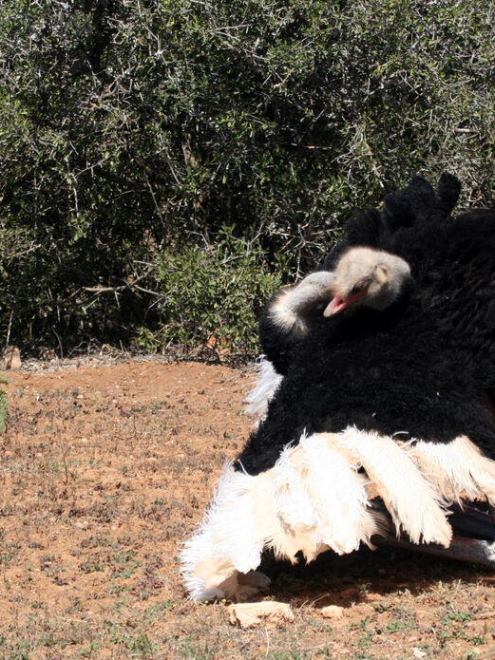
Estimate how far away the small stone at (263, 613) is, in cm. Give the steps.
Edges: (228, 617), (292, 611)
Physical size ≈ 24.5 cm
Apparent size = √((292 − 228)² + (617 − 611)²) = 64 px
Focal length ≈ 2350 px
Depth = focal length × physical size ÷ apparent size = 2350 × 24.5 ÷ 64 = 899.6 cm
